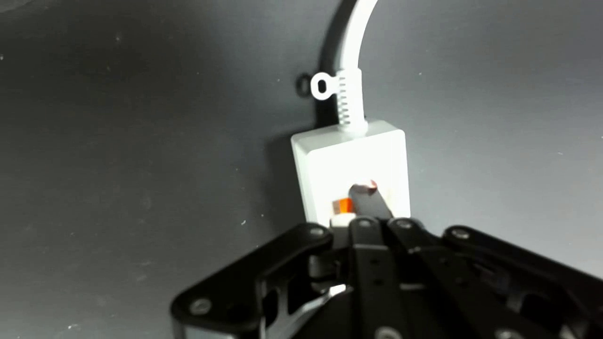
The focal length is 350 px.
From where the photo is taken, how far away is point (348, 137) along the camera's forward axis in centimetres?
16.9

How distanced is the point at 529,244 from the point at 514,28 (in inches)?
6.15

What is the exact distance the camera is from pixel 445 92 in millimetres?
202

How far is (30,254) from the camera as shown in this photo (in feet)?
0.574

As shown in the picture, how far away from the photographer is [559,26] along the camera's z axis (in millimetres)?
207

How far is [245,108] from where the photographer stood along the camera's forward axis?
0.582ft

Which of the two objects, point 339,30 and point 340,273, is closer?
point 340,273

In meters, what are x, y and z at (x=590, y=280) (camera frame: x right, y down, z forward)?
(0.081, 0.031, 0.098)

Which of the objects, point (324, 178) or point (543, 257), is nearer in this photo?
point (543, 257)

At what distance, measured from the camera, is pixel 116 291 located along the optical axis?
0.629 feet

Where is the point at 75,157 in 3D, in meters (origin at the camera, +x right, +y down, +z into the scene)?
(-0.109, -0.007, 0.166)

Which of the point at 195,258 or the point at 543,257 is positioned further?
the point at 195,258

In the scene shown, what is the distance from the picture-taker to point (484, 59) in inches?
7.95

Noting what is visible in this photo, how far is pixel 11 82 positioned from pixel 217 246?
122mm

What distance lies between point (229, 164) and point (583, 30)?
229mm

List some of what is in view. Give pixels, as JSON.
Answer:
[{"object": "switch", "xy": [346, 205]}]

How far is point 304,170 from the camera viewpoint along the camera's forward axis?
0.175 m

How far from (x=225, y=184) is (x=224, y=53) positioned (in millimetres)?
67
